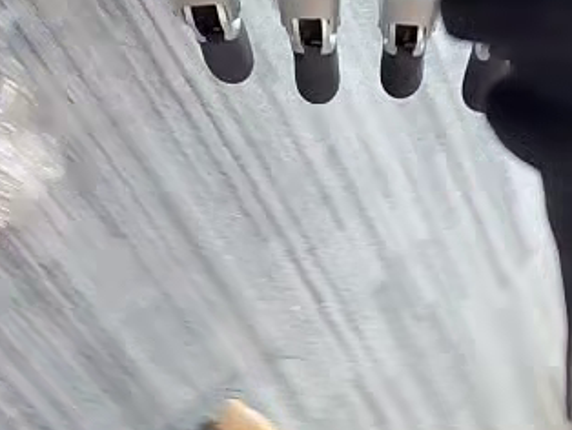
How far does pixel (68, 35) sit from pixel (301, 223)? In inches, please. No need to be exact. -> 13
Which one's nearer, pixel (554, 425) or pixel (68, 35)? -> pixel (68, 35)
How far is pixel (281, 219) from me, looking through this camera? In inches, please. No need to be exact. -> 27
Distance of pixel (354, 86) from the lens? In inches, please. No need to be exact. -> 28
